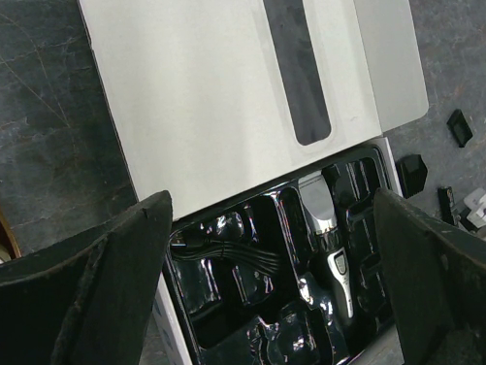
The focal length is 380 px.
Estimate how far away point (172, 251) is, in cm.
29.0
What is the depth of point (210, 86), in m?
0.292
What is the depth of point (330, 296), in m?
0.366
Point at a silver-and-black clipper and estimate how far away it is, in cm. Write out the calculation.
Location: (316, 200)
Endpoints: (310, 175), (348, 324)
Size in the image = sqrt((348 - 310)^2 + (324 - 175)^2) = 154 px
True size ≈ 15.3 cm
Distance from the camera = focal length * true size / size in the image = 380 * 15.3 / 154 = 37.8 cm
